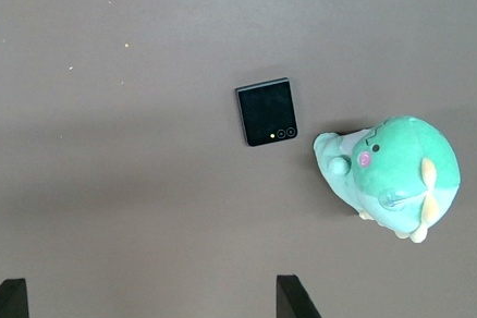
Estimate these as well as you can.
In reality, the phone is 0.072 m wide.
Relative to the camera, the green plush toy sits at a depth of 0.426 m.
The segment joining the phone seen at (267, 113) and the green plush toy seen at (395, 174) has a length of 0.191 m.
